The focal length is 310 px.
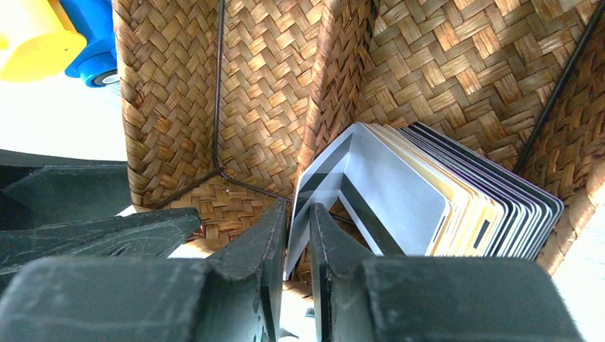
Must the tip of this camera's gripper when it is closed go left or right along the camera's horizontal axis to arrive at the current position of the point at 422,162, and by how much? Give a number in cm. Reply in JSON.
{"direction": "right", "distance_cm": 5.1}

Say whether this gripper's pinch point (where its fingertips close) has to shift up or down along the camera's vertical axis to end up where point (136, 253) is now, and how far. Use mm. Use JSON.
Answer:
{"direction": "down", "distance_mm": 22}

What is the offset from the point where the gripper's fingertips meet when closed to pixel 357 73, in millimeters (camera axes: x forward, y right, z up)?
(13, 31, 69)

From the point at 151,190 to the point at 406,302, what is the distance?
173 mm

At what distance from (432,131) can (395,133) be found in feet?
0.070

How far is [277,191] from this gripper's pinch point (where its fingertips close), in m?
0.078

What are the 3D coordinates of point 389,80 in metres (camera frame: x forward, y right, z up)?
(0.171, 0.047, 0.051)

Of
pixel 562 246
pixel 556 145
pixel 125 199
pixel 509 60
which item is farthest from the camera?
pixel 125 199

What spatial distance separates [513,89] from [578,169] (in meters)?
0.062

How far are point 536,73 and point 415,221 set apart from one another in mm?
96

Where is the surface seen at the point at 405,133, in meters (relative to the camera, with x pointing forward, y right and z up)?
(0.157, 0.052, 0.020)

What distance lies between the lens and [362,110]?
18.2cm

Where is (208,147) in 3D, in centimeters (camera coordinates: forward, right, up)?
(21.8, -6.8, 1.8)

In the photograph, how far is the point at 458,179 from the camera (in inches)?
4.52

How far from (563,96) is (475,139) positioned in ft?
0.133

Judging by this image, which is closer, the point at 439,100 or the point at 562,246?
the point at 562,246

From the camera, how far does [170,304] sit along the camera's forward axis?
32 millimetres

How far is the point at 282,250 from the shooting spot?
11.9 centimetres

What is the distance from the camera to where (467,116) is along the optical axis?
162 mm

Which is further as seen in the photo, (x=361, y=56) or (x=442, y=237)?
(x=361, y=56)

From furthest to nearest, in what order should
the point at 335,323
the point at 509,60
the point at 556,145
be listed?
1. the point at 509,60
2. the point at 556,145
3. the point at 335,323

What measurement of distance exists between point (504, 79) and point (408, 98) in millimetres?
46

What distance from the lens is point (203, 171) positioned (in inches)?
8.64

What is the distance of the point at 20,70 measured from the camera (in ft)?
0.655

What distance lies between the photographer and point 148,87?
0.156 metres

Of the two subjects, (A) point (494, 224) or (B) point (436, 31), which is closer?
(A) point (494, 224)

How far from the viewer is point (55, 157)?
151 mm
